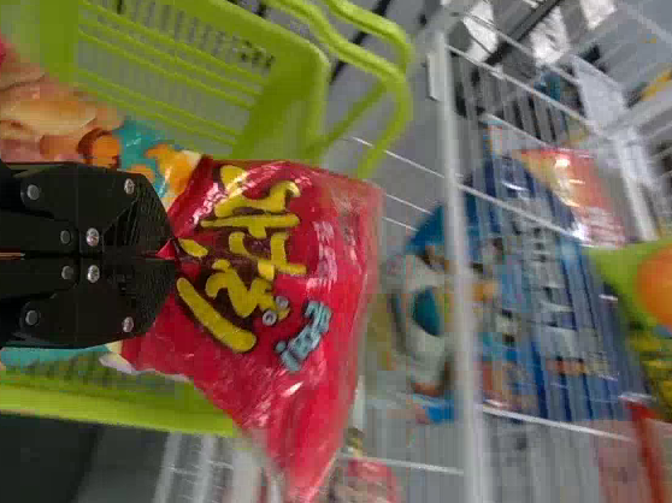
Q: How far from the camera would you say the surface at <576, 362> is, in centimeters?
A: 40.5
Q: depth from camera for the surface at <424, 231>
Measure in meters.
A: 0.551
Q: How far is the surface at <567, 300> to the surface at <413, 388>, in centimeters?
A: 17.2
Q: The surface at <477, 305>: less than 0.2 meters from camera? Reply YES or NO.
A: NO
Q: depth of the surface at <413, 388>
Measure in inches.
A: 19.1
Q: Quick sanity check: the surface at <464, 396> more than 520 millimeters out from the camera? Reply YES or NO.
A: NO
